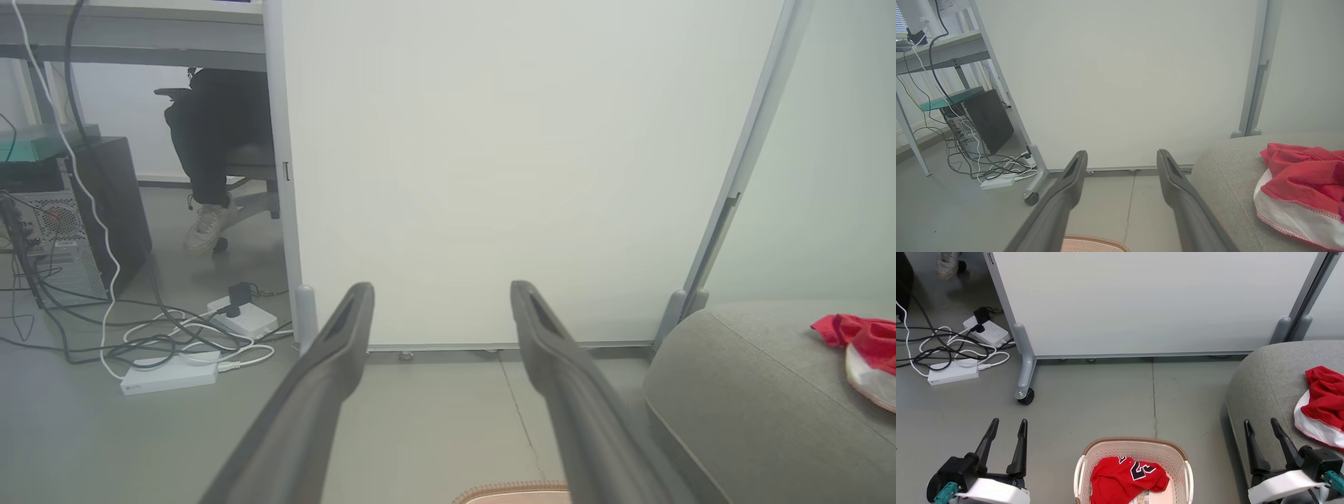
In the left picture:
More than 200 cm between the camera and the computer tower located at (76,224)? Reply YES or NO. NO
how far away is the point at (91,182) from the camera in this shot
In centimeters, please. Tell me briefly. It's about 95.8 cm away.
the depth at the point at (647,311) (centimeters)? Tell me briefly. 91.6 cm.
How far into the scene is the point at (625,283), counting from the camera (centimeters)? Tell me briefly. Estimated at 86.6 cm.
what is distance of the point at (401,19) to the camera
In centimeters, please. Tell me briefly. About 56.4 cm.
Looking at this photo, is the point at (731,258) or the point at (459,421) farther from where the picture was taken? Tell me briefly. Probably the point at (731,258).
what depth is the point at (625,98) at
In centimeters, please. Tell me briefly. 67.3 cm or so.
